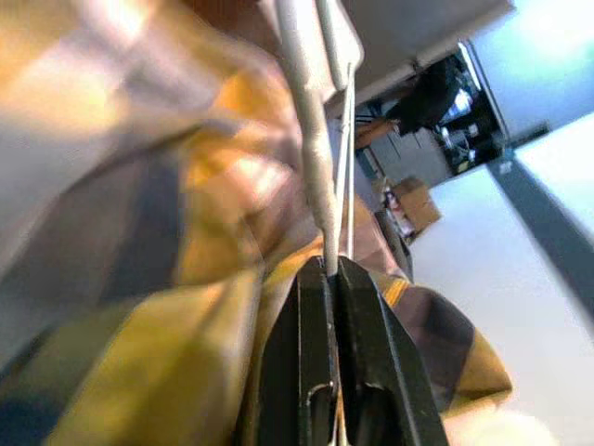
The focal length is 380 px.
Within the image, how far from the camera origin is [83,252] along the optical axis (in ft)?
0.380

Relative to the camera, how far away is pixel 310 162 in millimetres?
81

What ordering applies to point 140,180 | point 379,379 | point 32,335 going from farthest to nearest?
point 140,180, point 32,335, point 379,379

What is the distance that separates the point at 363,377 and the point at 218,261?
111mm

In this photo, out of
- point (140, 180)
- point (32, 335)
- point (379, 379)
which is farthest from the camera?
point (140, 180)

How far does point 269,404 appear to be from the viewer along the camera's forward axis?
0.203 ft

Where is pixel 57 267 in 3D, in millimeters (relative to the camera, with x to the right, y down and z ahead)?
(-68, 15, 107)

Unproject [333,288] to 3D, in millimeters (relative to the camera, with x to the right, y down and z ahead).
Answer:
(10, 18, 91)

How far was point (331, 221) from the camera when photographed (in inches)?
3.60

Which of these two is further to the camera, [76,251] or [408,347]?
[76,251]

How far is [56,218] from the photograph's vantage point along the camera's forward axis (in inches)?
4.32

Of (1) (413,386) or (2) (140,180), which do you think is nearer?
(1) (413,386)

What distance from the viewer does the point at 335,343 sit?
7.5 cm

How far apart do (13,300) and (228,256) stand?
0.089m

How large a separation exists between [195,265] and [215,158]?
0.065 metres

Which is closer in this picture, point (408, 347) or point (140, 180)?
point (408, 347)

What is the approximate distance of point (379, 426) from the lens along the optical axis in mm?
66

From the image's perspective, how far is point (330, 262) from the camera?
0.308ft

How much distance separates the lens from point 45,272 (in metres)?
0.103

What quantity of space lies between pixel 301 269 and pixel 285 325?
17 millimetres

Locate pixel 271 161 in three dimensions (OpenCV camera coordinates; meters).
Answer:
(-0.015, -0.035, 0.241)

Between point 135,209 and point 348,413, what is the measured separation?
106mm

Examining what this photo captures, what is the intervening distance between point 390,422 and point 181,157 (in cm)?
14.3
